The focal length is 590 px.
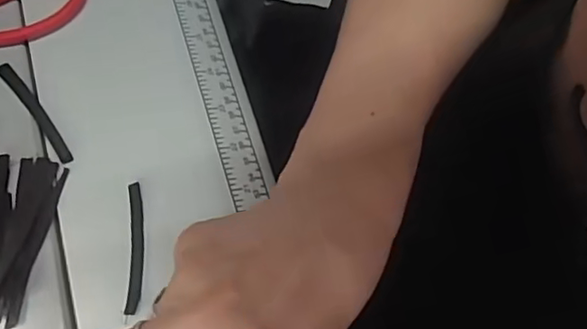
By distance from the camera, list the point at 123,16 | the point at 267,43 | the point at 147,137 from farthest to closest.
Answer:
the point at 267,43
the point at 123,16
the point at 147,137

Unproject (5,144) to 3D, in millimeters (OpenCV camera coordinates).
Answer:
(-158, -11, 311)

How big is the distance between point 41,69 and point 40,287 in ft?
0.41

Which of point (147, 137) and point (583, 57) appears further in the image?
point (147, 137)

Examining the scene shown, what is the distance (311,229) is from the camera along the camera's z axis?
0.772ft

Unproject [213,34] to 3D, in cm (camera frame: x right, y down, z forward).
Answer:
(-5.0, -8.1, 36.2)

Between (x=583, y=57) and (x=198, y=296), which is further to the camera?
(x=583, y=57)

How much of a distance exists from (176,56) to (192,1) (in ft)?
0.15

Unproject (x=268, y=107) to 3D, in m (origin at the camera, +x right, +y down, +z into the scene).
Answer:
(-0.052, -0.115, 1.179)

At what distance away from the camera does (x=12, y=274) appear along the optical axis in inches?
11.11

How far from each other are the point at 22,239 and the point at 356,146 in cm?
17.4

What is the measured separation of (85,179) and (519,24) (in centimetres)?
23.1

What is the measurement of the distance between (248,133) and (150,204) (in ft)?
0.23

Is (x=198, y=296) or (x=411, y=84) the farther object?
(x=411, y=84)

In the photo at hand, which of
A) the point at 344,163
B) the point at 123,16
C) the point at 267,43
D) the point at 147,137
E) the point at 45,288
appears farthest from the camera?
the point at 267,43

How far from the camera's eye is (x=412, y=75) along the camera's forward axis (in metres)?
0.27

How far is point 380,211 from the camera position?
0.25 m

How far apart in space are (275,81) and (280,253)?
94.4cm

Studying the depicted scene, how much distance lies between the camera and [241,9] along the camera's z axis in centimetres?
102.9

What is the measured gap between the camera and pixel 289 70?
3.783ft

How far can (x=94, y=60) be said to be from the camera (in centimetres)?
33.9

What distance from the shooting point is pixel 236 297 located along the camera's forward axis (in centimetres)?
22.2

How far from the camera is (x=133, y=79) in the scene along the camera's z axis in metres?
0.34
